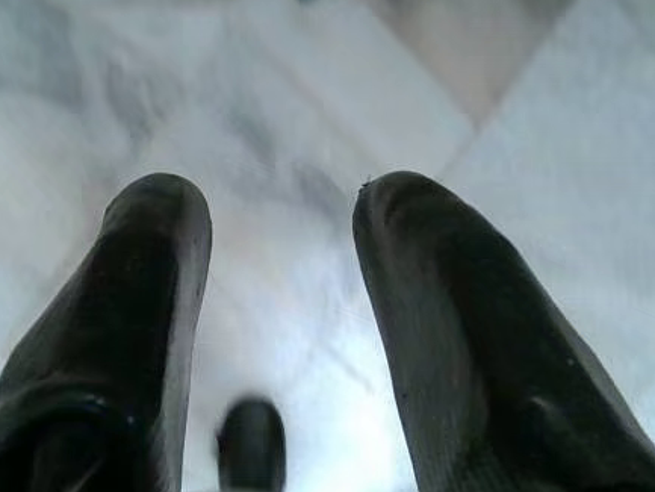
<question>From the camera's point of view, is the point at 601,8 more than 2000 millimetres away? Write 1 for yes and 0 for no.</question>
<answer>0</answer>
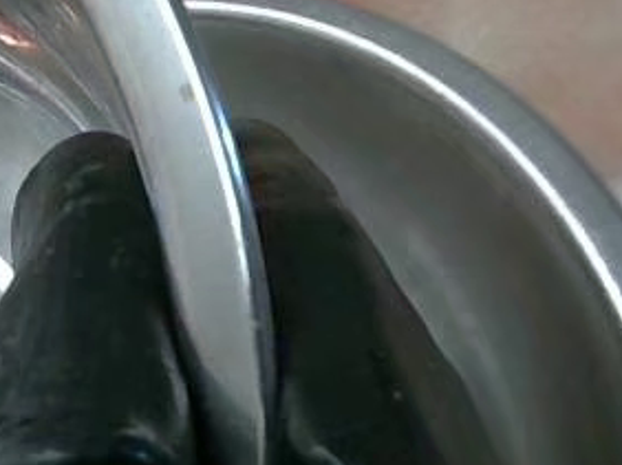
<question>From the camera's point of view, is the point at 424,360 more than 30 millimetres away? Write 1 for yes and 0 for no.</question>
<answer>1</answer>
